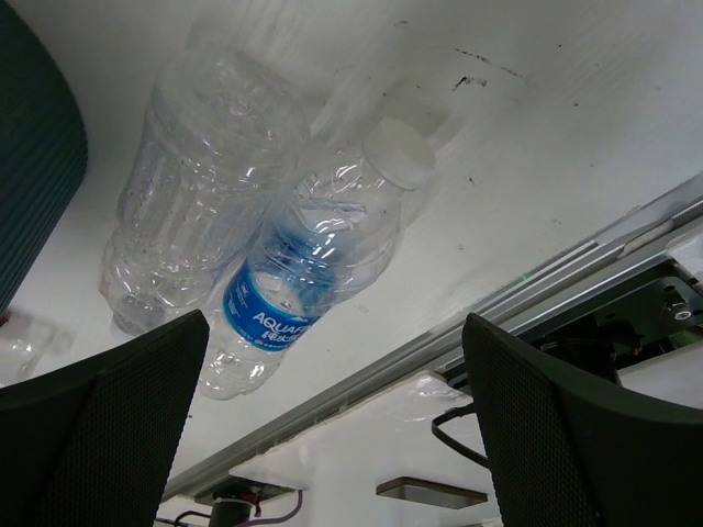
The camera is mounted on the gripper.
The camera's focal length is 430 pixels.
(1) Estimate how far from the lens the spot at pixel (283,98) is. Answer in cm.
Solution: Estimated at 20.2 cm.
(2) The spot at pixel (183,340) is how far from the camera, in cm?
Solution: Roughly 13.0 cm.
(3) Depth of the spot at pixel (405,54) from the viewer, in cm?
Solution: Roughly 18.6 cm.
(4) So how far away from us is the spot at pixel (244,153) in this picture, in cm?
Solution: About 16.9 cm from the camera.
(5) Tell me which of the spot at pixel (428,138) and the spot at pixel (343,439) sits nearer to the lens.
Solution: Going with the spot at pixel (428,138).
